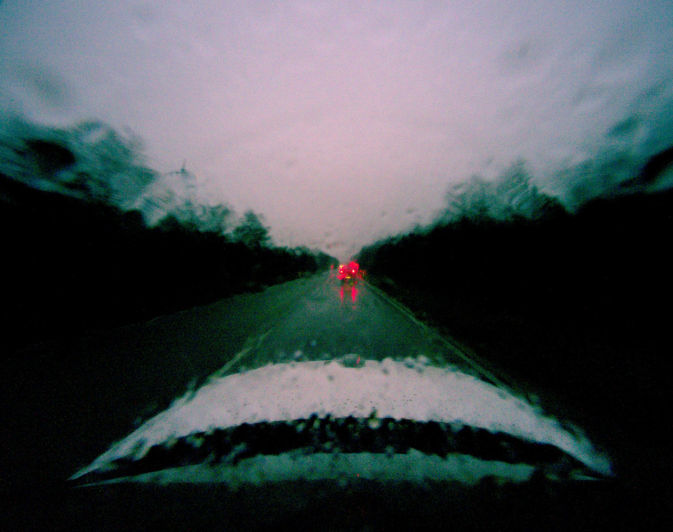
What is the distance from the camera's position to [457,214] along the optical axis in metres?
19.2

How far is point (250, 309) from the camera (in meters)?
9.16

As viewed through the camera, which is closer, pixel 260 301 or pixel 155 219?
pixel 260 301

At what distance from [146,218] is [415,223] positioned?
82.9 feet

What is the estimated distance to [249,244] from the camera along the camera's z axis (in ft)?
105

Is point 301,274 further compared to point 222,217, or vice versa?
point 301,274

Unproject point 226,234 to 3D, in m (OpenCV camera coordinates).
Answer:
(-10.01, -2.59, 22.03)

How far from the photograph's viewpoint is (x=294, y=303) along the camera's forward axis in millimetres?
10658

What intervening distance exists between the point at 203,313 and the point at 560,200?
613 inches

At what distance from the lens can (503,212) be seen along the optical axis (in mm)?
17890

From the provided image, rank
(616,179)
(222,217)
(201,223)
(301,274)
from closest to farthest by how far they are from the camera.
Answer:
(616,179) < (201,223) < (222,217) < (301,274)

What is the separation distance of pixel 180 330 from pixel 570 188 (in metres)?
15.4

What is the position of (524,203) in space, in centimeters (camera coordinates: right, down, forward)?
(1378, -456, 1889)

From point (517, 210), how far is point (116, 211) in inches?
994

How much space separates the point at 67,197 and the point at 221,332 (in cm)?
986

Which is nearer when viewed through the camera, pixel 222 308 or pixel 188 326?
pixel 188 326

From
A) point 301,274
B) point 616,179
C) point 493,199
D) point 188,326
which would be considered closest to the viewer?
point 188,326

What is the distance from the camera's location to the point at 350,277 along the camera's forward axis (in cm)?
2408

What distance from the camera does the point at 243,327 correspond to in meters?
6.41

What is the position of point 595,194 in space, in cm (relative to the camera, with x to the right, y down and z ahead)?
(923, -250, 916)

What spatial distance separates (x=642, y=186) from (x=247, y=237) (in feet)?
102

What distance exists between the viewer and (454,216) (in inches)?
758

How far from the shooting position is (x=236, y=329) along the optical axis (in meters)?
6.27
